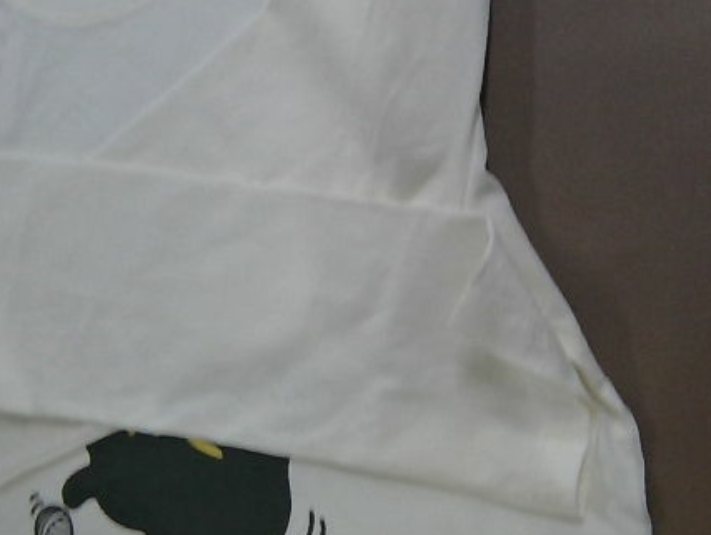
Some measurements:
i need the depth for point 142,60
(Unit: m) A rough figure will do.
about 0.39 m
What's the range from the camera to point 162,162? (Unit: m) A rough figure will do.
about 0.37 m
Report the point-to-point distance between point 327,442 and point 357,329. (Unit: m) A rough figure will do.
about 0.05 m
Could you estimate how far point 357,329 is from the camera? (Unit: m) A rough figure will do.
about 0.34 m
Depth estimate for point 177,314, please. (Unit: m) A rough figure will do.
about 0.38 m
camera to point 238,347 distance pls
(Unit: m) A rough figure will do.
about 0.36 m
